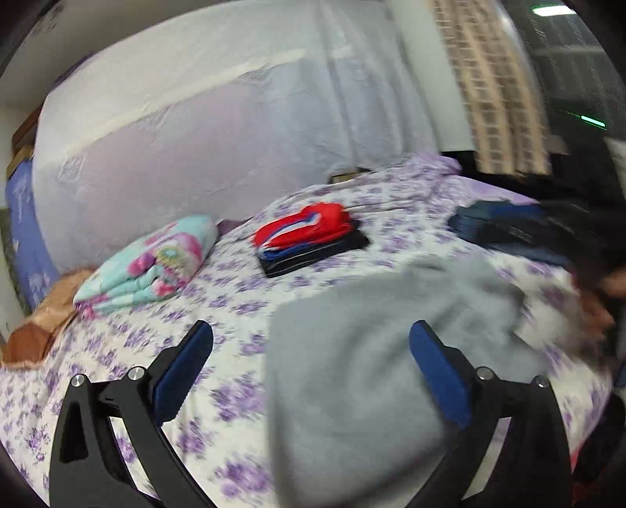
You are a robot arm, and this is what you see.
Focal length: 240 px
Please compare the purple-flowered bedsheet at pixel (243, 297) and the spot at pixel (468, 118) and say which is nearer to the camera. Answer in a sentence.
Answer: The purple-flowered bedsheet at pixel (243, 297) is closer to the camera.
Is the rolled floral blanket at pixel (153, 262) or is the spot at pixel (213, 129) the farther one from the camera? Answer in a sentence.
Answer: I'd go with the spot at pixel (213, 129).
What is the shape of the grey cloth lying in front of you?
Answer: The grey cloth is spread out in a roughly rectangular shape.
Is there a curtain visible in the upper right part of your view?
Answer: Yes, a patterned curtain hangs in the upper right.
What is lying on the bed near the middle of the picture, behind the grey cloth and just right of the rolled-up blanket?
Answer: A stack of folded clothes
